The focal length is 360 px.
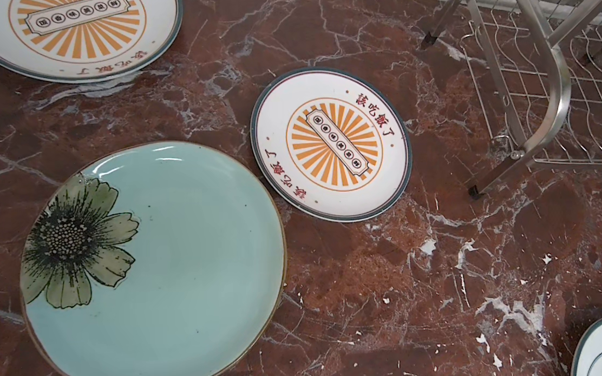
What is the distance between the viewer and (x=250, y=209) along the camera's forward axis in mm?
341

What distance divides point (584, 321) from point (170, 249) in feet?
1.487

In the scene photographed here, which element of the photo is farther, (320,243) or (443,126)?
(443,126)

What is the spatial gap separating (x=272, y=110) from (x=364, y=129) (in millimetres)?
108

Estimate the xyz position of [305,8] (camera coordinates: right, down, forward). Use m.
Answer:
(0.008, -0.223, 0.492)

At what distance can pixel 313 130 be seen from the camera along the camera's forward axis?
0.408m

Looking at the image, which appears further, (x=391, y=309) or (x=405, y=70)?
(x=405, y=70)

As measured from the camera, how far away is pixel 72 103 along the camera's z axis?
1.194 feet

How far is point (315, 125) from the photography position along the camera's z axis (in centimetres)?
41.1

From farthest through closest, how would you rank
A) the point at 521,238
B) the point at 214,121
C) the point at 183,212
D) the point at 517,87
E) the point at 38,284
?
the point at 517,87 → the point at 521,238 → the point at 214,121 → the point at 183,212 → the point at 38,284

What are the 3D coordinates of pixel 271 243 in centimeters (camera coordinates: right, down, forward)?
(-2.6, 4.8, 32.9)

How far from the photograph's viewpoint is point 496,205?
43.2 cm

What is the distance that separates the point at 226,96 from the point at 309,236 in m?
0.172

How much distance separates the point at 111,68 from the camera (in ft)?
1.219

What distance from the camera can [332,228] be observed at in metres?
0.371

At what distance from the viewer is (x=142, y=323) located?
29.1cm

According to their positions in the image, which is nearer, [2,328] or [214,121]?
[2,328]

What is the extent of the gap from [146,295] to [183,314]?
1.30 inches

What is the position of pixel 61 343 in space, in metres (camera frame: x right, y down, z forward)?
(-0.169, 0.104, 0.265)

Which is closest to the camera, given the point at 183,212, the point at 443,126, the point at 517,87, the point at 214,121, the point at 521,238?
the point at 183,212

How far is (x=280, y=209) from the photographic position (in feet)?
1.203

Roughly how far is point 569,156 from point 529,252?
18.1 centimetres

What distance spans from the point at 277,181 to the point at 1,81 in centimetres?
26.9
